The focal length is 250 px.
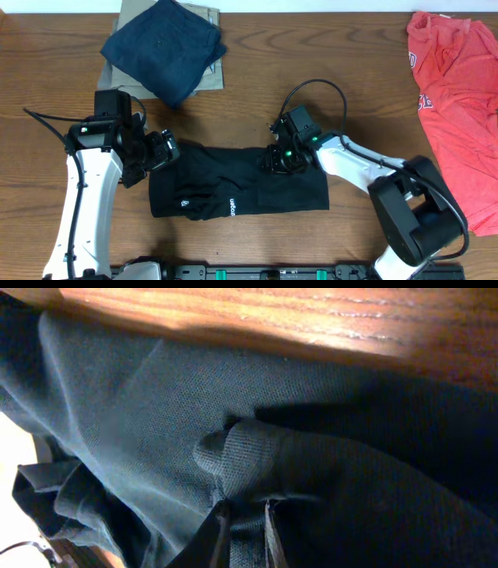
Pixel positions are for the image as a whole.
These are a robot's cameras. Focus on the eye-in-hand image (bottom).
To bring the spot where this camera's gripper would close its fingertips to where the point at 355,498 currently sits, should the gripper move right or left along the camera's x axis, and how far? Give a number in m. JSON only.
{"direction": "right", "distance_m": 0.028}

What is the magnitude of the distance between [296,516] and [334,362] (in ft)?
0.15

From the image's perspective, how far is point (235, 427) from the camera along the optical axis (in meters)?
0.08

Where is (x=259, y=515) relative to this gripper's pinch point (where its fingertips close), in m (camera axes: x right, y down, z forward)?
(0.004, -0.005, -0.011)

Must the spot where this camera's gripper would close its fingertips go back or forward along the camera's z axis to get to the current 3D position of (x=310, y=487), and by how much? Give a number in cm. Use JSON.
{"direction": "back", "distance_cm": 2.5}

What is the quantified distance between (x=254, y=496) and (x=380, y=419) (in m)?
0.04

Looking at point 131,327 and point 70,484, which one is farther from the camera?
point 70,484

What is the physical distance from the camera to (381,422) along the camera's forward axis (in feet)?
0.21

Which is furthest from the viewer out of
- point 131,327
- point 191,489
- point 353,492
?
point 131,327

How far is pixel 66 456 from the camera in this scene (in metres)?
0.19

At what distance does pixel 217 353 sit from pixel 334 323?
0.126 ft

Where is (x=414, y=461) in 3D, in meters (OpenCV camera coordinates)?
(0.043, 0.009, 0.063)

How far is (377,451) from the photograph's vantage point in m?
0.06

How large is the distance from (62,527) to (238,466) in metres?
0.17

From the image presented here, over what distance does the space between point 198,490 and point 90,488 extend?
0.09m

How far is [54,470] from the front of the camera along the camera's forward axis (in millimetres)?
187

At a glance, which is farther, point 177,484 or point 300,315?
point 177,484

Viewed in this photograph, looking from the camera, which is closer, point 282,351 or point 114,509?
point 282,351

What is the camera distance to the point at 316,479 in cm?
6.9

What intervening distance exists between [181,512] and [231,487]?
0.148 feet

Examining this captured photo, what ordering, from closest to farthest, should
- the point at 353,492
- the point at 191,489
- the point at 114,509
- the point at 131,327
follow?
the point at 353,492
the point at 191,489
the point at 131,327
the point at 114,509

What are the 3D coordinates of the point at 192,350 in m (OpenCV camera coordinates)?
(-0.020, -0.028, 0.091)

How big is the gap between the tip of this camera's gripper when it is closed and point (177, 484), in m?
0.03

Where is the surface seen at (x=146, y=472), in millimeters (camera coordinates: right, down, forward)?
(-40, 19, 102)

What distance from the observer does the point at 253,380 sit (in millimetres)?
78

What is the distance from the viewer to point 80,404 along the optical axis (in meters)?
0.12

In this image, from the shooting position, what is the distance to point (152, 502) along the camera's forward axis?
0.12 meters
